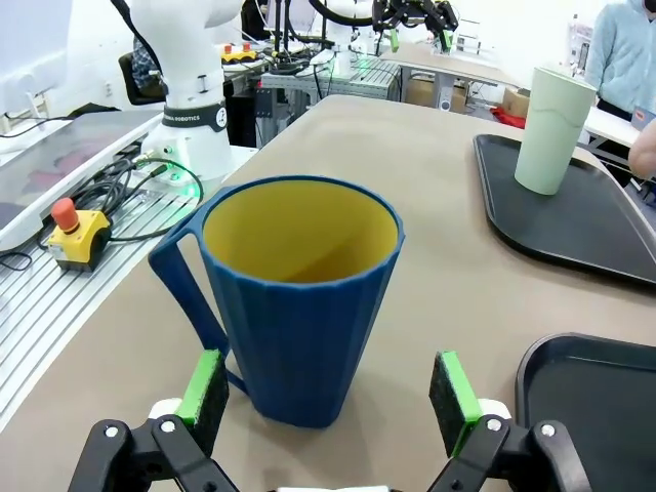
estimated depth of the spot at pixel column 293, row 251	184 mm.
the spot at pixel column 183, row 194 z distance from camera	640 mm.
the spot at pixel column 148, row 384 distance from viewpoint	203 mm.
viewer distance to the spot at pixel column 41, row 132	827 mm.
